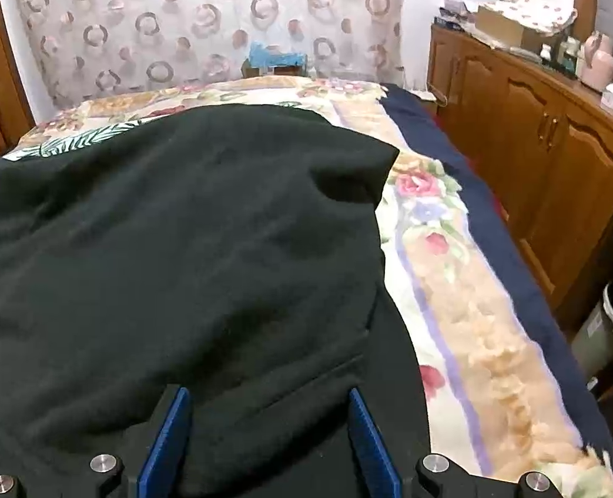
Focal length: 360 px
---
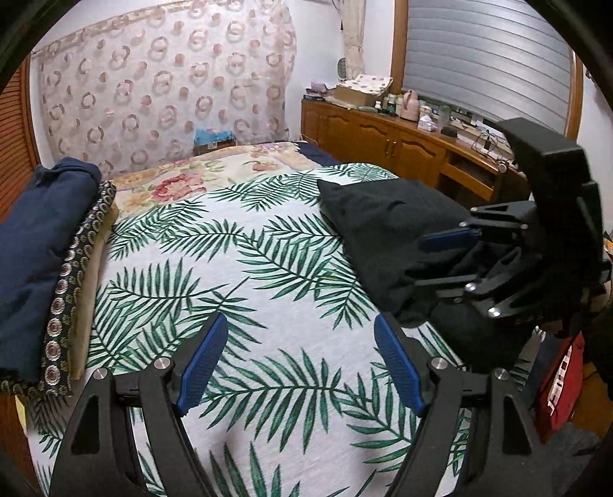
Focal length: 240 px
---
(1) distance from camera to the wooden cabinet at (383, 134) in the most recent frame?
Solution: 135.1 centimeters
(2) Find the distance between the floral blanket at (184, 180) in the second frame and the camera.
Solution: 99.2 centimeters
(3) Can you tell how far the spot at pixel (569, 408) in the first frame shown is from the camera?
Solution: 38.6 centimeters
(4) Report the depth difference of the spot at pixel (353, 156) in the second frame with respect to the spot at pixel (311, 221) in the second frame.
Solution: 136.5 centimeters
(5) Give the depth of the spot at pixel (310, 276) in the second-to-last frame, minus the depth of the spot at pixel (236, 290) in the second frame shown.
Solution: -4.6 centimeters
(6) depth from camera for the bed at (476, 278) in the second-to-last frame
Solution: 56.0 centimeters
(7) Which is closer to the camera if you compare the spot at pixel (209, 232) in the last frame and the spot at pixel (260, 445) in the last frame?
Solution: The spot at pixel (260, 445) in the last frame
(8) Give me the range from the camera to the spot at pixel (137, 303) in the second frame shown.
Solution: 19.3 centimeters
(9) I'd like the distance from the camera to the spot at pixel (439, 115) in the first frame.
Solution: 189.3 centimeters
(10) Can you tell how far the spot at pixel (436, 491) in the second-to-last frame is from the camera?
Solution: 6.5 centimeters
